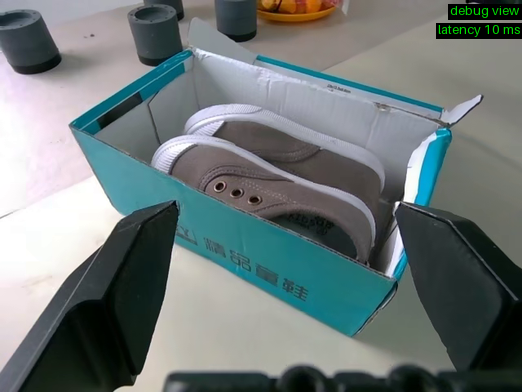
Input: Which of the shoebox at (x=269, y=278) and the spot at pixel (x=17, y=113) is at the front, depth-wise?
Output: The shoebox at (x=269, y=278)
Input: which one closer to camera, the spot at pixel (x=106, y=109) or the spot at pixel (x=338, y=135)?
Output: The spot at pixel (x=106, y=109)
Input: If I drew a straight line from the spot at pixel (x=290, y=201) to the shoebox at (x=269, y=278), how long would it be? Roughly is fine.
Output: Around 2 inches
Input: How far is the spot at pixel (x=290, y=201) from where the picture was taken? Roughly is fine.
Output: Around 8 inches
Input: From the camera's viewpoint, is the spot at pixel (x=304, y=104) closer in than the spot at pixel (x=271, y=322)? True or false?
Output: False
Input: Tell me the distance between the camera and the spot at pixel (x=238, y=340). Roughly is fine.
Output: Around 8 inches
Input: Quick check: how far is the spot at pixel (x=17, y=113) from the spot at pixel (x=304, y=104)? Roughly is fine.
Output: Around 13 inches
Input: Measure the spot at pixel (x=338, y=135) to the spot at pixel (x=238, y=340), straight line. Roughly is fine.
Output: Around 7 inches
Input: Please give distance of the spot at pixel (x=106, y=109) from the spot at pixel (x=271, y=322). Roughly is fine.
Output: Around 7 inches
